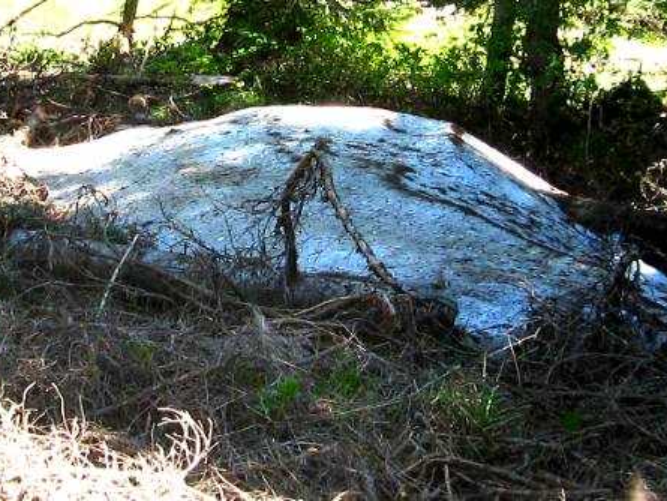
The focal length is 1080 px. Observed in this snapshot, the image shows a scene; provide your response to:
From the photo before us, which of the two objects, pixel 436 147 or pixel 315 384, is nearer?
pixel 315 384

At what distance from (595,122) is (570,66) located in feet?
2.10

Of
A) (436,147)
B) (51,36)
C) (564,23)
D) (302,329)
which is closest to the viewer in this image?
(302,329)

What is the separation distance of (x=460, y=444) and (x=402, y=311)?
110 centimetres

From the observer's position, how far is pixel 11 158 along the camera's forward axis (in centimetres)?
814

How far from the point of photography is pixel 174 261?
18.4 feet

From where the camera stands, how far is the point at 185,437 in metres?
3.86

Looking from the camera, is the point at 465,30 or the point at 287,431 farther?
the point at 465,30

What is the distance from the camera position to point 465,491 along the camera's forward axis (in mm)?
3942

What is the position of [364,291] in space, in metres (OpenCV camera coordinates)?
(0.16, 0.20, 5.32)

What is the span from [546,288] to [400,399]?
161 cm

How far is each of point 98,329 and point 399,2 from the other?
8.61 meters

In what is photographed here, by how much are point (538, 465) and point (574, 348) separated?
3.08 feet

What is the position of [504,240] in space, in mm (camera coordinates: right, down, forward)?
(1002, -57, 6322)

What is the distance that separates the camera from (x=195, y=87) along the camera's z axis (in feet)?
37.0

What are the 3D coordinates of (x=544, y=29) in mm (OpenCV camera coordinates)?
(2020, -2114, 10317)

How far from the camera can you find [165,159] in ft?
25.1

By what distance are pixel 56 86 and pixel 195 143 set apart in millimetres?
3572

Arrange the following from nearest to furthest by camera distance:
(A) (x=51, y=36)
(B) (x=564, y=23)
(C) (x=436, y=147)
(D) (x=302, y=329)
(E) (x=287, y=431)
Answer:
(E) (x=287, y=431) < (D) (x=302, y=329) < (C) (x=436, y=147) < (B) (x=564, y=23) < (A) (x=51, y=36)

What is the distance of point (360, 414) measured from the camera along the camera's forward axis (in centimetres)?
423

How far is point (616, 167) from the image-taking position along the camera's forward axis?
410 inches

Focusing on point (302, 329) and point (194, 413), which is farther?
point (302, 329)

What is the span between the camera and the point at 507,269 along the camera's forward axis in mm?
5856
